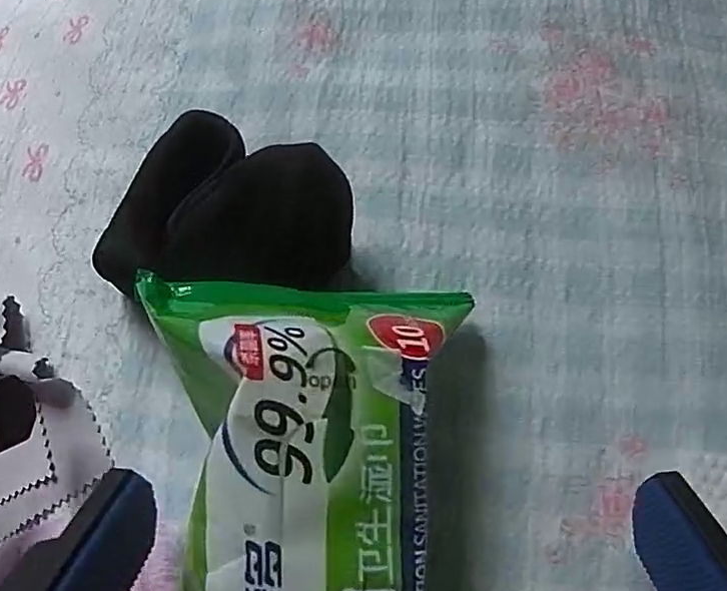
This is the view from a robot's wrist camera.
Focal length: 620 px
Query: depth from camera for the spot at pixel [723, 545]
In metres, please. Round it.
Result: 0.08 metres
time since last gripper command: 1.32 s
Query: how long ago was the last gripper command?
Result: The last gripper command was 1.32 s ago.
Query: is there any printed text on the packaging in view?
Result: Yes, the packaging has printed text on it.
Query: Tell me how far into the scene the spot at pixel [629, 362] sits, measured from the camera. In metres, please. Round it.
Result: 0.15 metres
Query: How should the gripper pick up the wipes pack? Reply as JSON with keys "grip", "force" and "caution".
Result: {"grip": "pinch across the sides of the pack", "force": "gentle to moderate", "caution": "soft packaging, avoid squeezing hard or tearing the film"}
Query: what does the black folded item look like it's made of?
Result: It looks like soft fabric.
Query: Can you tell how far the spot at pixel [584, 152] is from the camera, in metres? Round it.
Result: 0.17 metres
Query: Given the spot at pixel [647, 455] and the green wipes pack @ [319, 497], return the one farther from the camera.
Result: the spot at pixel [647, 455]
